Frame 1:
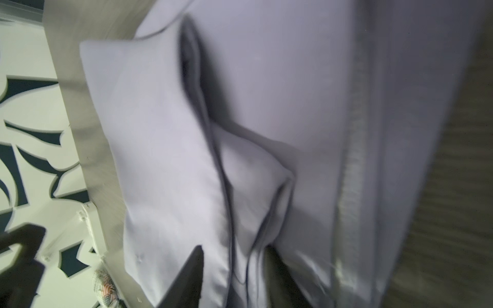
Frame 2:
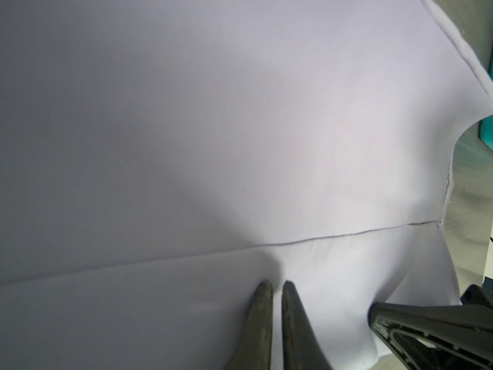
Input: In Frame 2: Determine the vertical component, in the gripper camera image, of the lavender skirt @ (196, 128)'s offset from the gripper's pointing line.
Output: up by 7.0 cm
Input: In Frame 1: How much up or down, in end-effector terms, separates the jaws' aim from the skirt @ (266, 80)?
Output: up by 8.2 cm
